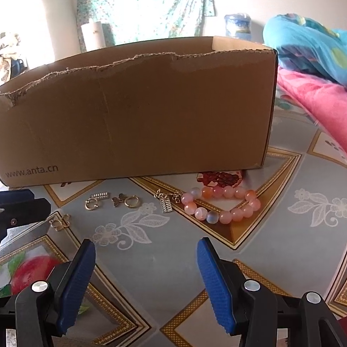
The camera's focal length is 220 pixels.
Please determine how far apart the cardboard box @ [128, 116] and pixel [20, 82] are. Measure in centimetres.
21 cm
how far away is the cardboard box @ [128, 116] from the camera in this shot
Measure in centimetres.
17 cm
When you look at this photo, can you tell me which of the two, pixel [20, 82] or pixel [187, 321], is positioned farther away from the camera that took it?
Pixel [20, 82]
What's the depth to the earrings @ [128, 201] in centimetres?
18 cm
